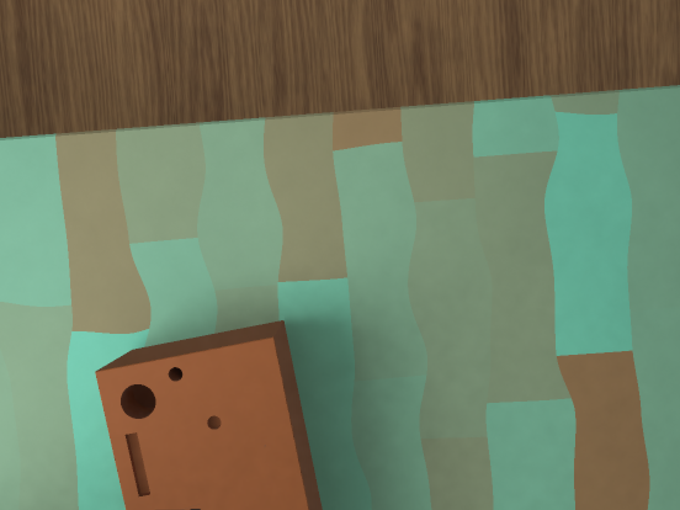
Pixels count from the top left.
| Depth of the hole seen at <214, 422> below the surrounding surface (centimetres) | 0.5 |
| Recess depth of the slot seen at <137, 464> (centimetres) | 0.5 |
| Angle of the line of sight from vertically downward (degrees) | 2 |
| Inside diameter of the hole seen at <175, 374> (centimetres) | 0.8 |
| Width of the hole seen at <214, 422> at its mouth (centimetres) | 0.8 |
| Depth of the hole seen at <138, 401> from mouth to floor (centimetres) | 2.6 |
